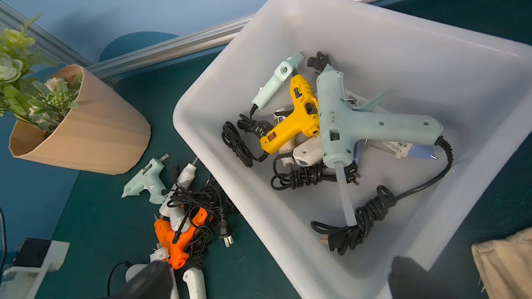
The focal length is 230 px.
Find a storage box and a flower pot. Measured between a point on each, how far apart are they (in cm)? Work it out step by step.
Storage box: pixel (479, 81), depth ≈ 26.1 cm
Flower pot: pixel (99, 140), depth ≈ 46.2 cm
Gap in the image plane ≈ 58.3 cm
Depth gap = 46.2 - 26.1 = 20.1 cm
Distance = √(gap in the image plane² + depth gap²) = √(58.3² + 20.1²) = 61.7 cm
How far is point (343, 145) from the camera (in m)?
0.311
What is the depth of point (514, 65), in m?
0.230
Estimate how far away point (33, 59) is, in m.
0.444
